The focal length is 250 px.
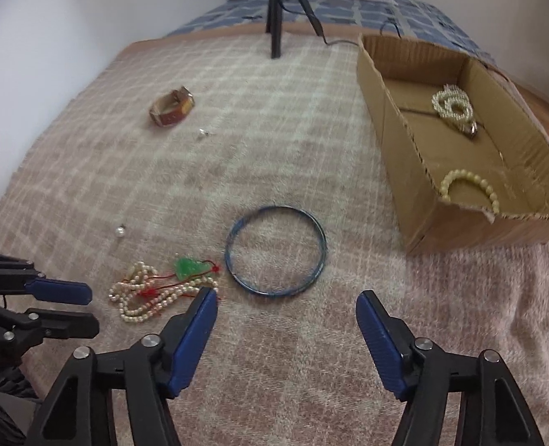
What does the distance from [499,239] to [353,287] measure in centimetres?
11.2

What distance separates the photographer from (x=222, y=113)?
0.872 feet

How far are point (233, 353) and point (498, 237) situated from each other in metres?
0.19

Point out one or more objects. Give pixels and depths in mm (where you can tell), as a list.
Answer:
- bead bracelet [470, 187]
- cardboard box [419, 168]: 123 mm
- blue bangle [276, 252]
- pearl strand [454, 102]

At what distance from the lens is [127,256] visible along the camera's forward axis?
0.619ft

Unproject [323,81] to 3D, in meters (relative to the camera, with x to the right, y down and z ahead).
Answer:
(0.060, -0.179, 0.282)

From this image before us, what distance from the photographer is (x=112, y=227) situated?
0.21 m

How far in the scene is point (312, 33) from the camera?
0.39 meters

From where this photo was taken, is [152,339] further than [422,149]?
No

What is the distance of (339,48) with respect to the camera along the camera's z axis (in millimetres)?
341

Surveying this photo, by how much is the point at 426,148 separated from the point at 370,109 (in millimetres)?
68

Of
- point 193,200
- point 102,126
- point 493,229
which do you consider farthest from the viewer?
point 102,126

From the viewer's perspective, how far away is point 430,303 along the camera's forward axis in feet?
0.47

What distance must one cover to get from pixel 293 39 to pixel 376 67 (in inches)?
7.91

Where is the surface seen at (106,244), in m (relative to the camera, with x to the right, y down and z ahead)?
(-0.156, 0.020, 0.198)

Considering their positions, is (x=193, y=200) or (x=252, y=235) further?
(x=193, y=200)

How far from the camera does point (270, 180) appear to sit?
0.678 ft

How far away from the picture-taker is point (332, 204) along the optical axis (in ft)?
0.62
